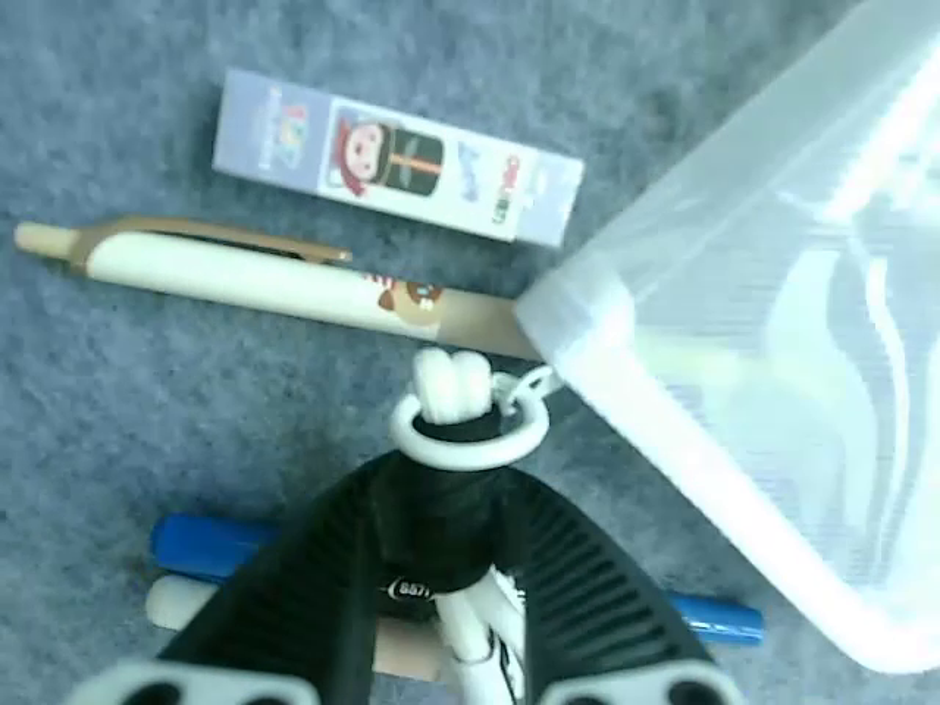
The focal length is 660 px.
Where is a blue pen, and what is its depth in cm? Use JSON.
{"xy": [207, 541], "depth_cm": 13.8}
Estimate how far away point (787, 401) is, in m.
0.148
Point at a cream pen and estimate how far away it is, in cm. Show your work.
Position in the image: (263, 273)
Edges: (17, 226), (516, 321)
Apparent size = sqrt((516 - 17)**2 + (321 - 226)**2) = 508 px
True size ~ 9.5 cm
Distance = focal length * true size / apparent size = 660 * 9.5 / 508 = 12.3 cm
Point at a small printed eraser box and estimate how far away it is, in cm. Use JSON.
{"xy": [395, 156], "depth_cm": 11.0}
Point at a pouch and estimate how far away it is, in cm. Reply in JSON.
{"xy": [764, 353], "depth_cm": 14.3}
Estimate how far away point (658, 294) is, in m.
0.137
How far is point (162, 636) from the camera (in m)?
0.156
